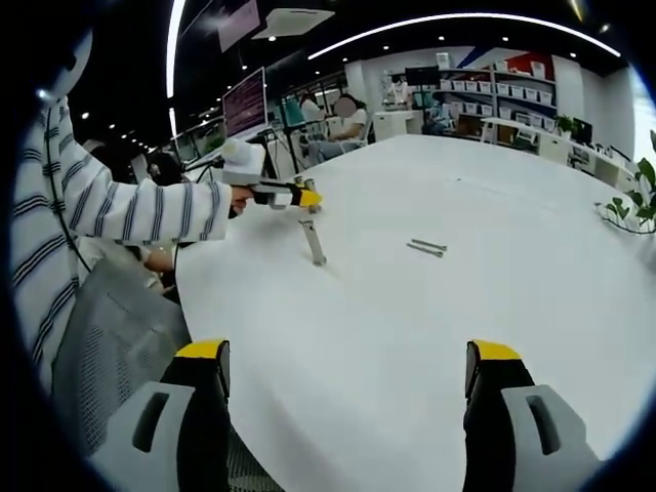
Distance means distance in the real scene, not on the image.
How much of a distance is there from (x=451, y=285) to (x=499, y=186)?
350mm

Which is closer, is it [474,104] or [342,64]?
[474,104]

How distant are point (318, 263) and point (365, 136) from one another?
2.172m

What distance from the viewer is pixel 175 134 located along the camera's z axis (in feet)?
11.596

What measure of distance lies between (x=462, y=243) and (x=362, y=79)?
19.824 ft

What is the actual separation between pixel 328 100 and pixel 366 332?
6183 millimetres

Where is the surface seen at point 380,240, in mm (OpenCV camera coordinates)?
(59, -11, 307)

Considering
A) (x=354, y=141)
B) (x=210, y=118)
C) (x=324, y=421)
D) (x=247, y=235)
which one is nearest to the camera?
(x=324, y=421)

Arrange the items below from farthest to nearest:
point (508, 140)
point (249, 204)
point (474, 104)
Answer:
point (474, 104)
point (508, 140)
point (249, 204)

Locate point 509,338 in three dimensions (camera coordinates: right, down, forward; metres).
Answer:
(0.162, 0.086, 0.145)

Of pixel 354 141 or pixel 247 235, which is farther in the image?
pixel 354 141

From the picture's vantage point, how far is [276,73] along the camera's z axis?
144.9 centimetres

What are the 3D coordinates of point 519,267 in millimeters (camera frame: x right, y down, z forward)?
(229, 24, 206)

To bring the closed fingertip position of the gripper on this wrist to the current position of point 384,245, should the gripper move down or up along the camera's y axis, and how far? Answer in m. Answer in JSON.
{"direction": "up", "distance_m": 0.066}

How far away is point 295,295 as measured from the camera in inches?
9.91

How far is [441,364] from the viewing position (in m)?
0.151

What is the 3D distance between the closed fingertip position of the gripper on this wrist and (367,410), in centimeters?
6.8

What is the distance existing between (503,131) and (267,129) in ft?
15.178

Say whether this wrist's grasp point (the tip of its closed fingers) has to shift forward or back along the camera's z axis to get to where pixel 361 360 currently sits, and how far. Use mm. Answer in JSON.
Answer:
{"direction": "forward", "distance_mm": 47}

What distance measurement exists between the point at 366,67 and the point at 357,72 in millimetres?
319

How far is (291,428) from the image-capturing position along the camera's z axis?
0.127 meters

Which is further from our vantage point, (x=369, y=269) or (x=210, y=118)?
(x=210, y=118)

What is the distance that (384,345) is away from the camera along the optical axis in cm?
18.0

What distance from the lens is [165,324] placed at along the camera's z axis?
22.0cm

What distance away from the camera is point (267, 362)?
0.183 metres

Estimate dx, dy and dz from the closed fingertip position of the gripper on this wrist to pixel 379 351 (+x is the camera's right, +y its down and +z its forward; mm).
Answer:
(32, 30, 51)

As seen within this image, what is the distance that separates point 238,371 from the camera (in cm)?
17.6
